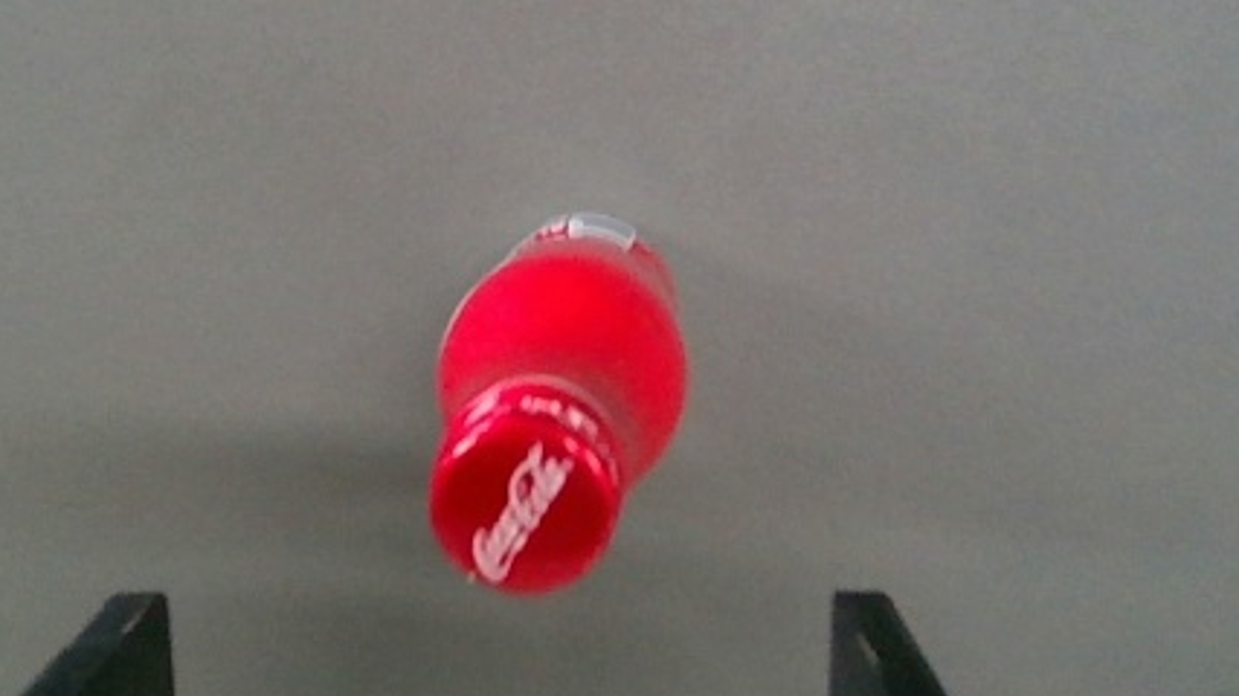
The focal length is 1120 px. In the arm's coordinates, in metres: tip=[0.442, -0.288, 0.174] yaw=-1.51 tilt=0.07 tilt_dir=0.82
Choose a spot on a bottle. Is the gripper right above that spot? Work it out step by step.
Bottle: pixel (561, 369)
Where the gripper would land: (559, 356)
Error right in the picture ≈ 0.010 m
Error up in the picture ≈ 0.030 m
Picture right, in the arm's axes = (cos(yaw), sin(yaw)) = (cos(-1.51), sin(-1.51)) = (0.061, -0.998)
Picture up, in the arm's axes = (-sin(yaw), cos(yaw)) = (0.998, 0.061)
Move = error right * picture right + error up * picture up = 0.010 * (0.061, -0.998) + 0.030 * (0.998, 0.061) = (0.031, -0.008) m
New position = tip + move = (0.442, -0.288) + (0.031, -0.008) = (0.473, -0.296) m
Length of the move = sqrt(0.031^2 + (-0.008)^2) = 0.032 m
Lined up (within 0.02 m)? 0.032 >= 0.02, so no
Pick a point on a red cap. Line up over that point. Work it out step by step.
Red cap: pixel (529, 485)
Where the gripper would land: (559, 356)
Error right in the picture ≈ 0.006 m, after correcting for the viewing angle (in raw pixels, the point is left of the landing spot)
Error up in the picture ≈ 0.019 m, after correcting for the viewing angle (in raw pixels, the point is below the landing spot)
Picture right, in the arm's axes = (cos(yaw), sin(yaw)) = (cos(-1.51), sin(-1.51)) = (0.061, -0.998)
Picture up, in the arm's axes = (-sin(yaw), cos(yaw)) = (0.998, 0.061)
Move = error right * picture right + error up * picture up = 0.006 * (0.061, -0.998) + 0.019 * (0.998, 0.061) = (0.019, -0.005) m
New position = tip + move = (0.442, -0.288) + (0.019, -0.005) = (0.461, -0.293) m
Length of the move = sqrt(0.019^2 + (-0.005)^2) = 0.01965 m
Lined up before moving (within 0.02 m)? 0.01965 < 0.02, so yes
